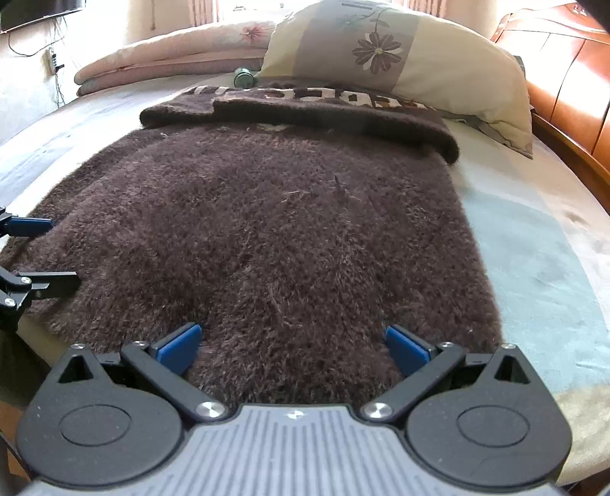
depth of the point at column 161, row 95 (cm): 58.9
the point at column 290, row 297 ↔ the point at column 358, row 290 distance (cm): 3.9
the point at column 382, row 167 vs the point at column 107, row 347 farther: point at column 382, row 167
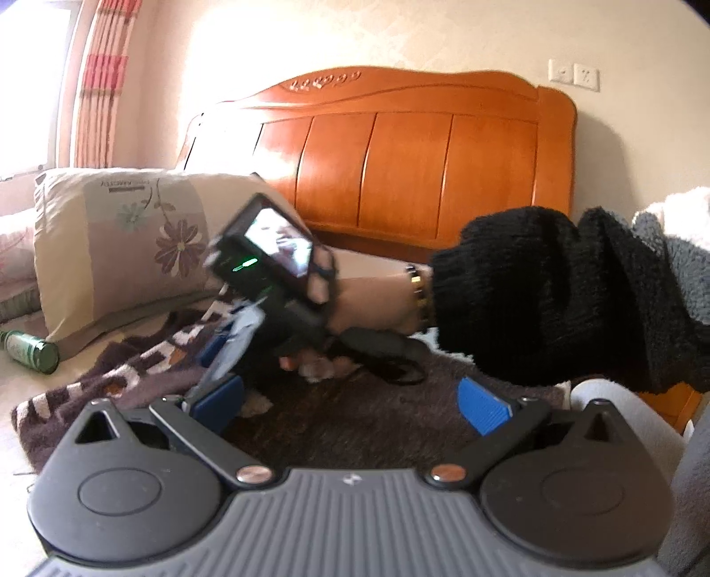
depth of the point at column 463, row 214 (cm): 85.2
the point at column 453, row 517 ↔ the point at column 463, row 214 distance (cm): 89.4
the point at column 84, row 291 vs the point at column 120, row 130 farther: point at column 120, row 130
